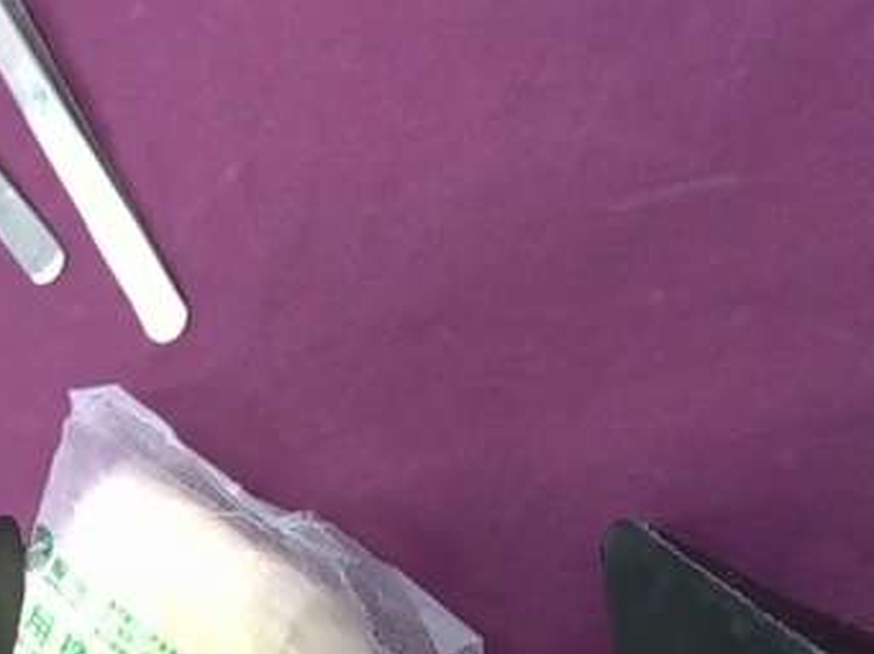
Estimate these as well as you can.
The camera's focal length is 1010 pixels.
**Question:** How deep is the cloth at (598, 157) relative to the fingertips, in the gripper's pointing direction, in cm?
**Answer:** 5.7 centimeters

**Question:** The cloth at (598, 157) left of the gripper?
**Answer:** No

